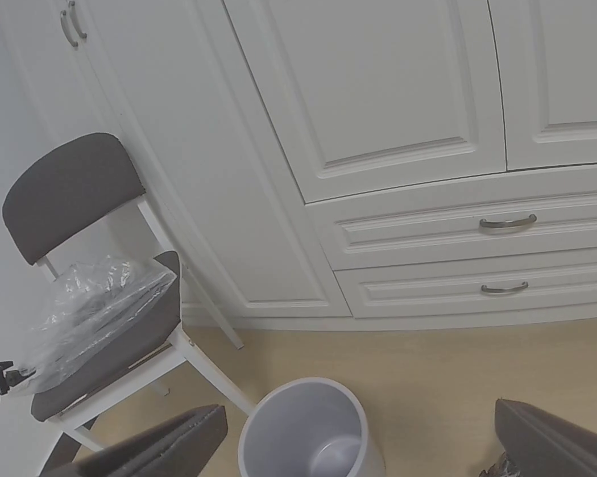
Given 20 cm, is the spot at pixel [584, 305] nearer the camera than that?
no

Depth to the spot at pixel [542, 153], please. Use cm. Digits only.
38.2

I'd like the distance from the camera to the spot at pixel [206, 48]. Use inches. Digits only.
19.6

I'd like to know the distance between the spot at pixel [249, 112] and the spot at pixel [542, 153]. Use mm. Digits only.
529

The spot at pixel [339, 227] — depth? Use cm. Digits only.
62.5

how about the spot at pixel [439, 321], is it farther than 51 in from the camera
no

